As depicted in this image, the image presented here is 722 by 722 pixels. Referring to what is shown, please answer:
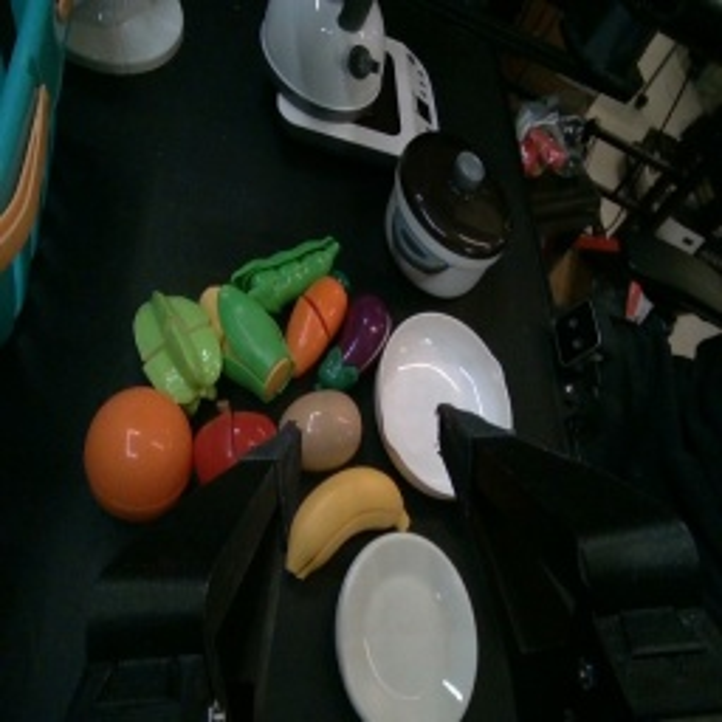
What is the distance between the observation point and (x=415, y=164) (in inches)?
15.87

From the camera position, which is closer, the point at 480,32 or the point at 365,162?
the point at 365,162

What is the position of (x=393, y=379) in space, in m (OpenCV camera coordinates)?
(0.026, 0.009, 0.364)

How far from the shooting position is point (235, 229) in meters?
0.39

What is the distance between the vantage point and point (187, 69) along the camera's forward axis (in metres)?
0.44

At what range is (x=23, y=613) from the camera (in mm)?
247

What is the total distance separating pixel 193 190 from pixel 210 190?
0.047ft

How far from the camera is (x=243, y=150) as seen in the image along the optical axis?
0.42 metres

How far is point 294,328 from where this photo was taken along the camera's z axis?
33.8 centimetres

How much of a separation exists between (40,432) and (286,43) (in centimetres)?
31.6

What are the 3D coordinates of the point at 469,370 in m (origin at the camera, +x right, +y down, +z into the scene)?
(0.095, 0.004, 0.392)

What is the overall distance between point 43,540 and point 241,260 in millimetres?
205

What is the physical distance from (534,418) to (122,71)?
0.46 meters

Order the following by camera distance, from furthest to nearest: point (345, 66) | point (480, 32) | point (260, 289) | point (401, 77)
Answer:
1. point (480, 32)
2. point (401, 77)
3. point (345, 66)
4. point (260, 289)

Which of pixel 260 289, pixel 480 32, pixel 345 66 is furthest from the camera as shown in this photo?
pixel 480 32

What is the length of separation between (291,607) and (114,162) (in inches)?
12.13

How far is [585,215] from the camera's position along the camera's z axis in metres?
1.19

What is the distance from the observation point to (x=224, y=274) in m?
0.37

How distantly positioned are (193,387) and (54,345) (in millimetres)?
104

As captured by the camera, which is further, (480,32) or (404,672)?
(480,32)

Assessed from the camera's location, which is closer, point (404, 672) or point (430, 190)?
point (404, 672)

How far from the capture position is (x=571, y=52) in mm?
843

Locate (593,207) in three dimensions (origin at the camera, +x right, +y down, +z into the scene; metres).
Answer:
(0.630, -0.321, 1.193)
